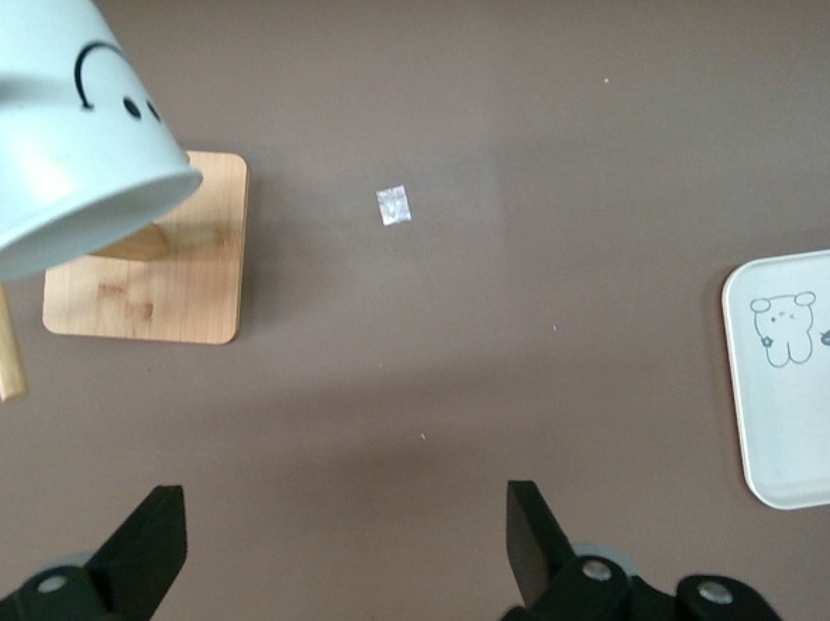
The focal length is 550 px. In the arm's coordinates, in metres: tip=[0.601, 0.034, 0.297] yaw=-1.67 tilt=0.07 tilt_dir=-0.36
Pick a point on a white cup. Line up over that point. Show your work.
White cup: pixel (48, 131)
Going straight down, the gripper lands at: (366, 356)
Error right in the image ≈ -0.101 m
Error up in the image ≈ 0.117 m
Image right, in the arm's axes = (cos(yaw), sin(yaw)) = (cos(-1.67), sin(-1.67)) = (-0.099, -0.995)
Image up, in the arm's axes = (-sin(yaw), cos(yaw)) = (0.995, -0.099)
Move = error right × image right + error up × image up = -0.101 × (-0.099, -0.995) + 0.117 × (0.995, -0.099) = (0.126, 0.089) m
Target = tip + move = (0.601, 0.034) + (0.126, 0.089) = (0.727, 0.123) m
Distance to move = √(0.126² + 0.089²) = 0.154 m
Lined up before moving (within 0.02 m)? 0.154 ≥ 0.02, so no
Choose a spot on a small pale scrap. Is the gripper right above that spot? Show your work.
Small pale scrap: pixel (393, 199)
Going straight down, the gripper lands at: (366, 356)
Error right in the image ≈ 0.026 m
Error up in the image ≈ 0.134 m
Image right, in the arm's axes = (cos(yaw), sin(yaw)) = (cos(-1.67), sin(-1.67)) = (-0.099, -0.995)
Image up, in the arm's axes = (-sin(yaw), cos(yaw)) = (0.995, -0.099)
Move = error right × image right + error up × image up = 0.026 × (-0.099, -0.995) + 0.134 × (0.995, -0.099) = (0.131, -0.039) m
Target = tip + move = (0.601, 0.034) + (0.131, -0.039) = (0.732, -0.005) m
Distance to move = √(0.131² + (-0.039)²) = 0.137 m
Lined up (within 0.02 m)? 0.137 ≥ 0.02, so no
